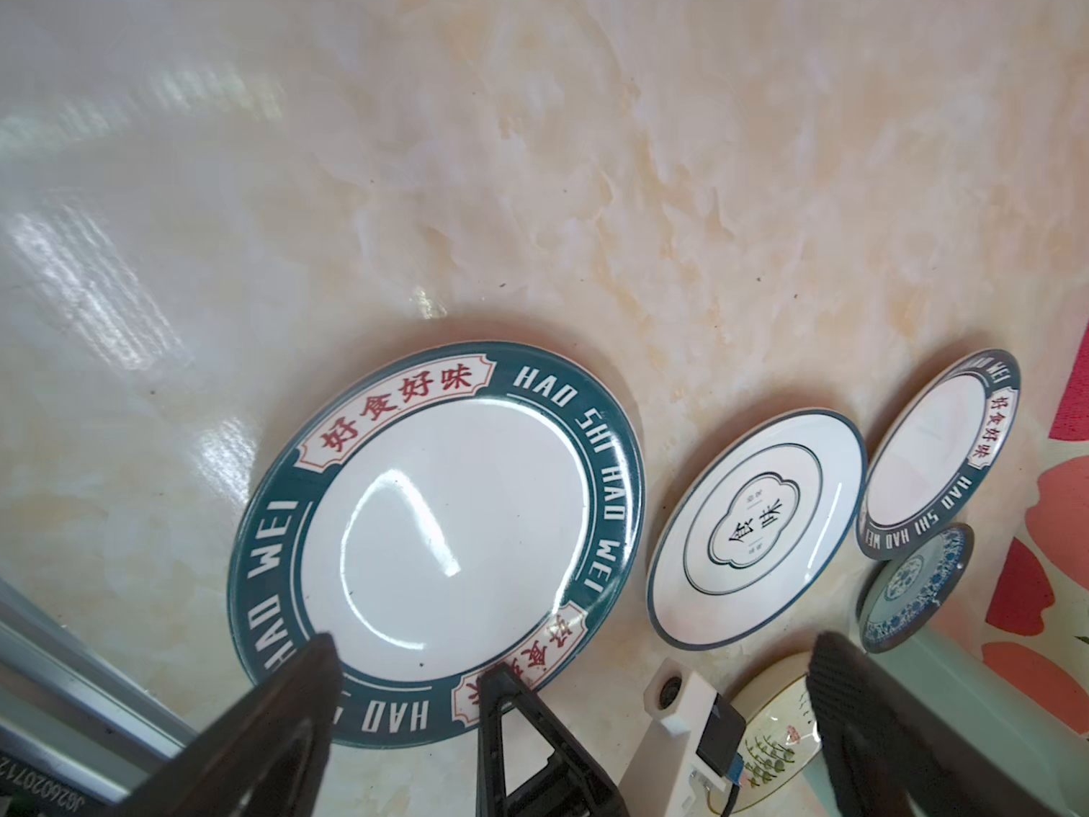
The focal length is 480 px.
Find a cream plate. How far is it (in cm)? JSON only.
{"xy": [758, 524], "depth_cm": 33.5}
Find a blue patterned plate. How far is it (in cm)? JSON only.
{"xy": [916, 581], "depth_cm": 50.5}
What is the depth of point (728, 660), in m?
0.407
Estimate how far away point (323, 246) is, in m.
0.166
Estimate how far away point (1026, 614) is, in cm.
64.8
